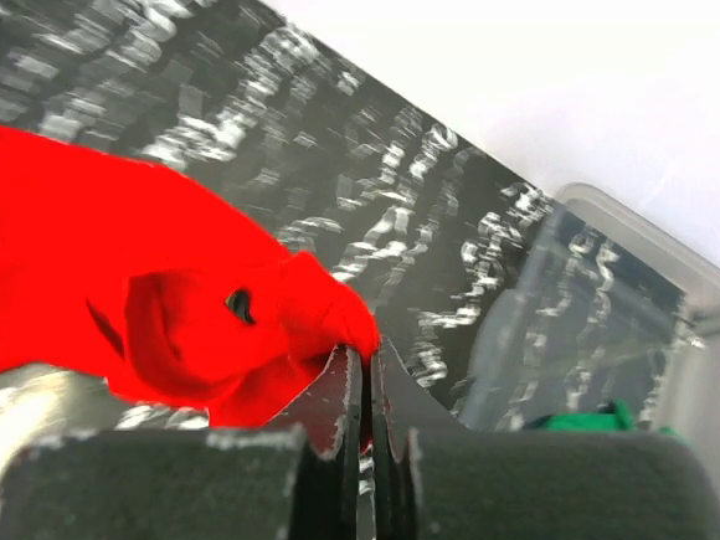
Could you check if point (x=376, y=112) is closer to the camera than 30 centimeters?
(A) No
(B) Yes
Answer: (A)
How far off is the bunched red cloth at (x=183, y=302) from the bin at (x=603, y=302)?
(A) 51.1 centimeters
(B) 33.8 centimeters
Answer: (A)
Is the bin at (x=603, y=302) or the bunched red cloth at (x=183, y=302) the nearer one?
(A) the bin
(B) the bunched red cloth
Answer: (B)
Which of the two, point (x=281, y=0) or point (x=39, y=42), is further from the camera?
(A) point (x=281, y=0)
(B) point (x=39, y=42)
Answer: (A)
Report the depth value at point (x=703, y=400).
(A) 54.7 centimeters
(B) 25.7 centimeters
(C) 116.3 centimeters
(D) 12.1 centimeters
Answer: (A)
